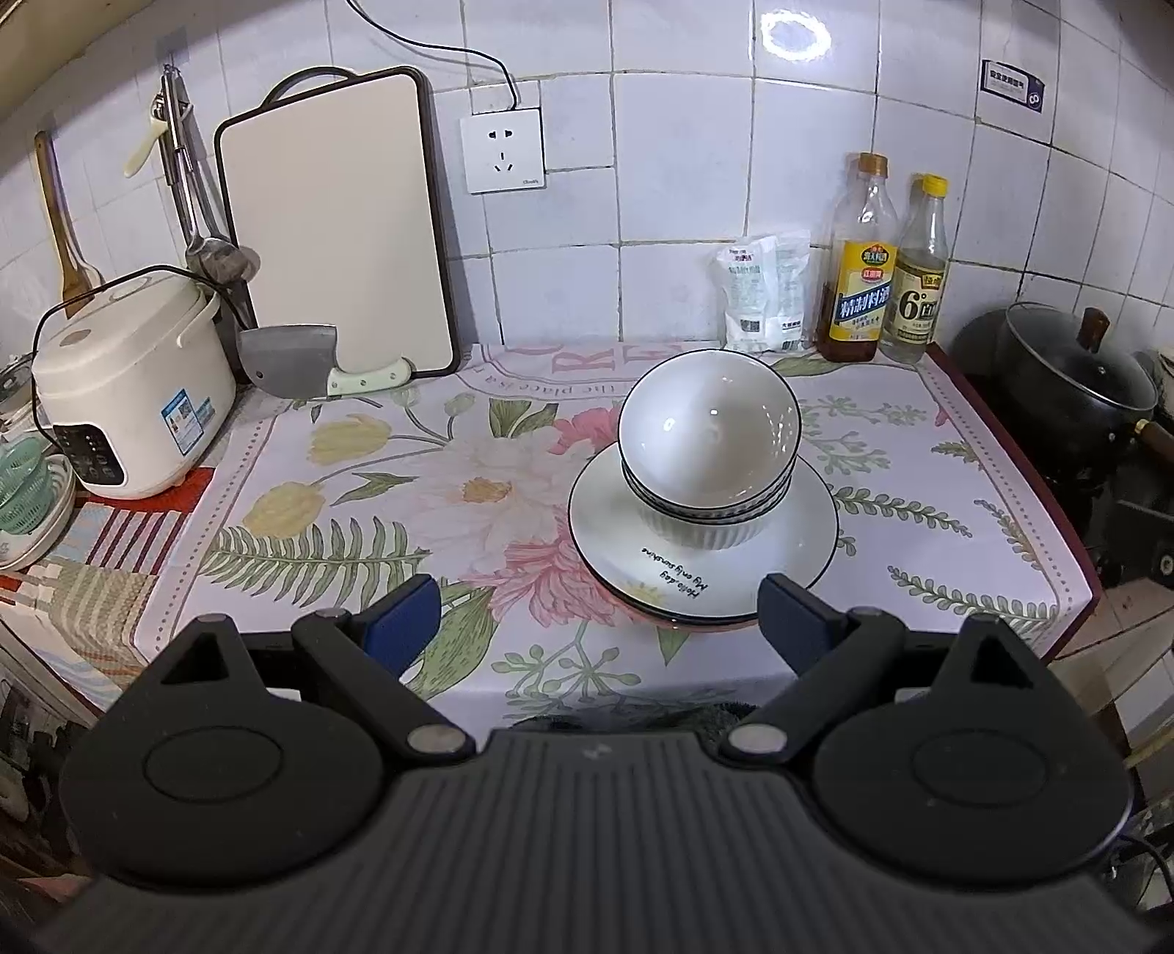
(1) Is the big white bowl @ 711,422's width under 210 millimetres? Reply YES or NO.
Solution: YES
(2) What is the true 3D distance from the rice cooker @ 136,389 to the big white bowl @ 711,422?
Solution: 570 millimetres
